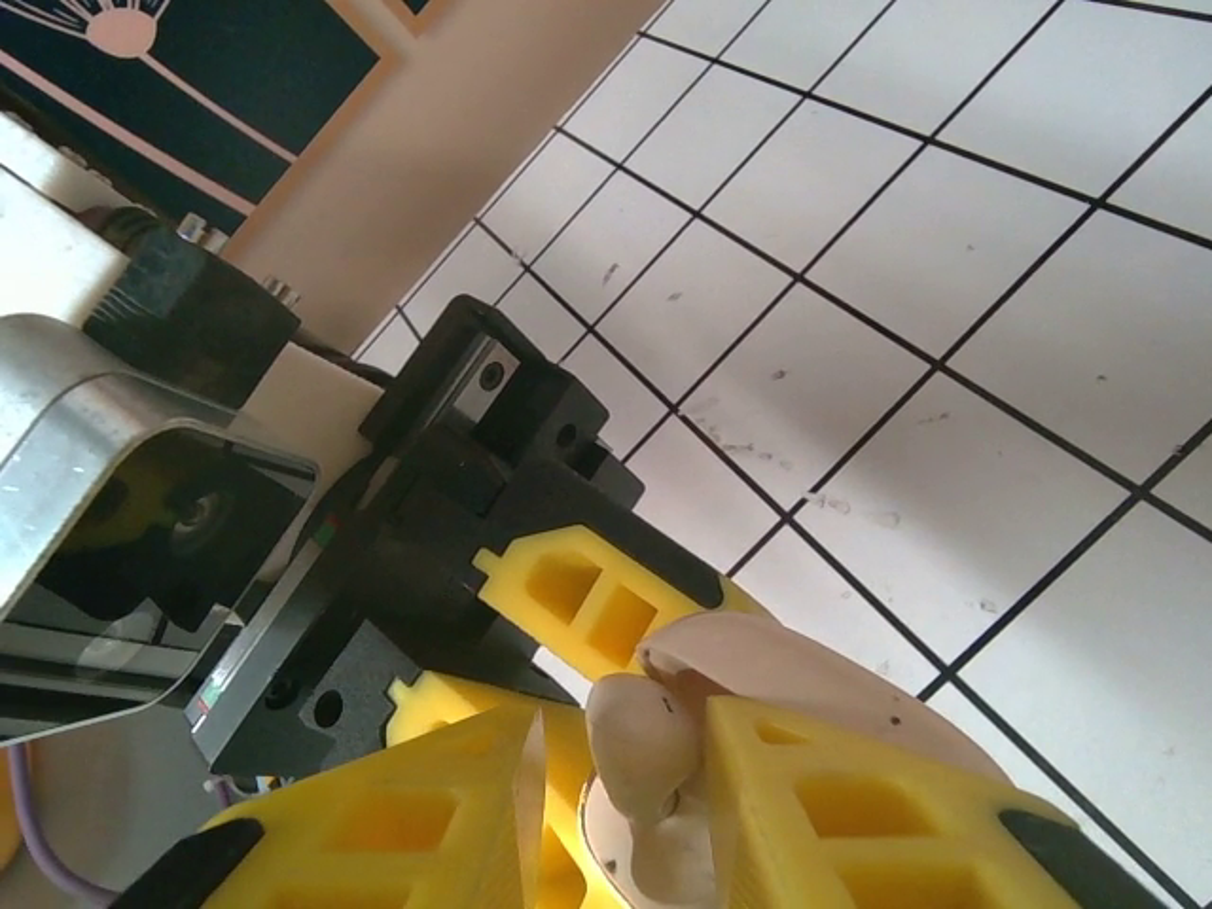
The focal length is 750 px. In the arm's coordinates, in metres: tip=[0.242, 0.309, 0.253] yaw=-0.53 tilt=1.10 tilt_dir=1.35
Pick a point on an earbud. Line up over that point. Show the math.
Earbud: pixel (644, 748)
Spot straight below the gripper: (632, 741)
Gap right in the image: about 0.001 m
Gap up in the image: about 0.000 m
Image right, in the arm's axes = (cos(yaw), sin(yaw)) = (cos(-0.53), sin(-0.53)) = (0.863, -0.506)
Image up, in the arm's axes = (-sin(yaw), cos(yaw)) = (0.506, 0.863)
Move = gap right * image right + gap up * image up = 0.001 * (0.863, -0.506) + 0.000 * (0.506, 0.863) = (0.001, -0.001) m
Target = tip + move = (0.242, 0.309) + (0.001, -0.001) = (0.243, 0.308) m
Length of the move = sqrt(0.001^2 + (-0.001)^2) = 0.001 m
Lined up before moving (within 0.02 m)? 0.001 < 0.02, so yes
